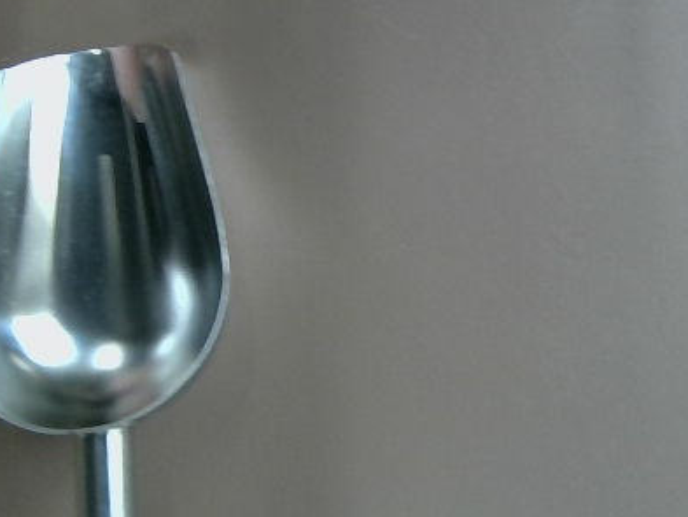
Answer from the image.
> Tell me the distance between pixel column 174, row 170 and pixel column 573, row 328. Measure in inches.
6.4
> Checking: how far is pixel column 93, row 442 from pixel column 37, row 123, in inches?
4.8
> the depth at pixel column 37, row 123, in inches?
12.1
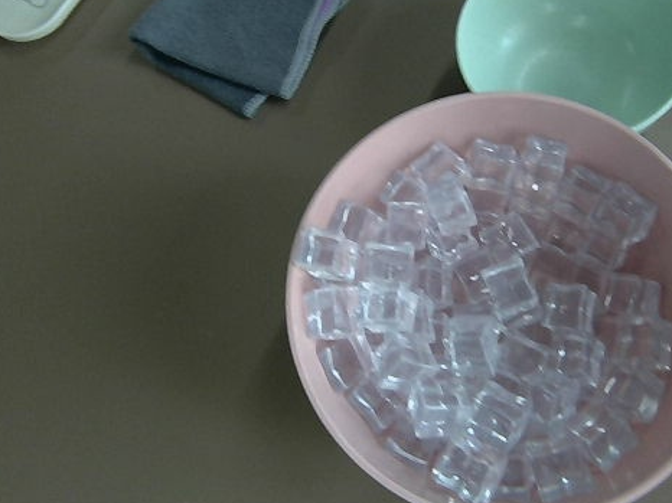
> Tell me the distance between pixel column 594, row 198 and pixel column 502, row 460. Measure in inches.
5.2
> Checking: how far is pixel column 307, row 358 from pixel column 2, row 312, in inches?
9.6
> the depth at pixel column 2, row 312, in inches?
17.2
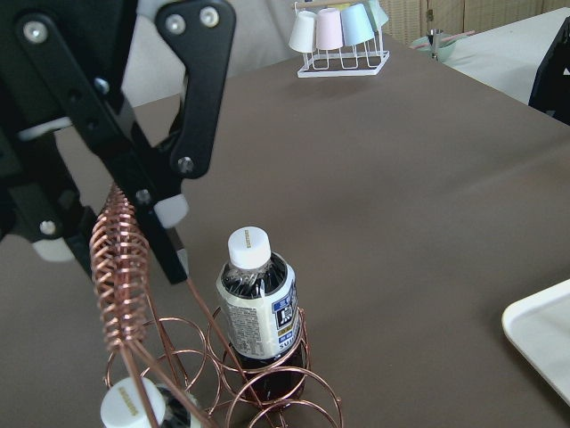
> Tell me the distance between pixel column 312, row 261 and pixel column 190, row 94. Measure in inches.
17.4
> Checking: how far is pixel column 391, row 107 from pixel column 545, row 388, in inches?
25.4
> the depth at pixel column 116, row 126, in inches?
6.4
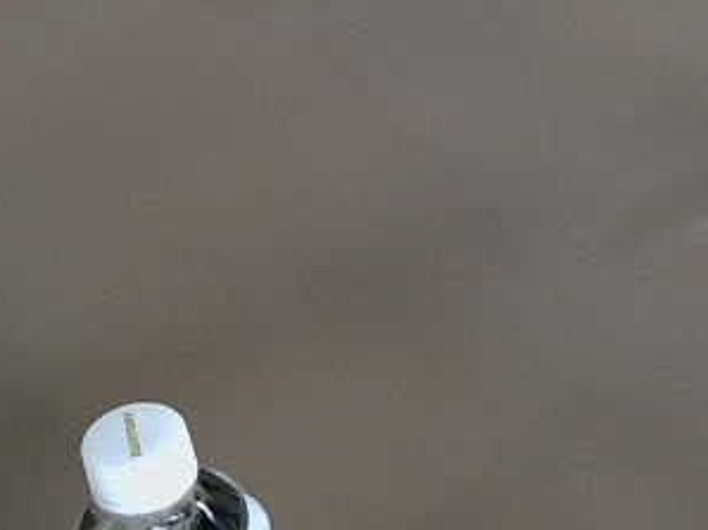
> Tell me the distance between pixel column 452, row 93 and pixel column 580, row 62. Measure in inches.
3.8
> Checking: how far is pixel column 243, row 86 from pixel column 476, row 357, in inches?
14.9
> the depth at pixel column 476, row 357, in inches?
23.9
